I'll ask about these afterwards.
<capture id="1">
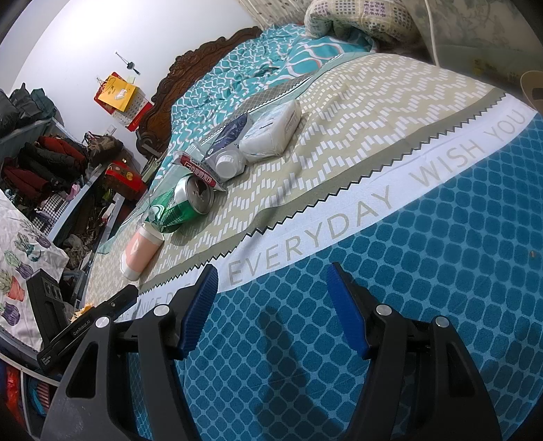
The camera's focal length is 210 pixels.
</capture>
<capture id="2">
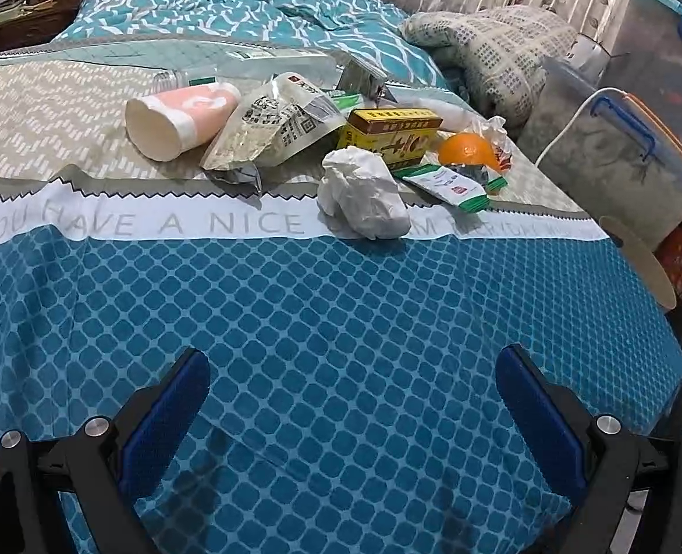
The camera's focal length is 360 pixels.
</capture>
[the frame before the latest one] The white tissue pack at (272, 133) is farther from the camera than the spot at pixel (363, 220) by 4 in.
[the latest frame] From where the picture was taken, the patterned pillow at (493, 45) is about 25 in away.
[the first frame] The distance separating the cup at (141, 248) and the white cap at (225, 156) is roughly 7 in.
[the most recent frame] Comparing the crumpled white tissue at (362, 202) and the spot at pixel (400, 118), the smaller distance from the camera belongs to the crumpled white tissue at (362, 202).
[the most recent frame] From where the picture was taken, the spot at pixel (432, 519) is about 5 in away.
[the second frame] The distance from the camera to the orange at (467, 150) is 14 in.
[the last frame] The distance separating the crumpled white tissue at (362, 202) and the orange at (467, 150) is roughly 8 in.
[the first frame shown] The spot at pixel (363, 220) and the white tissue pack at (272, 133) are 6 in apart.
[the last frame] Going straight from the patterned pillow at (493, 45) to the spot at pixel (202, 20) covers 27 in.
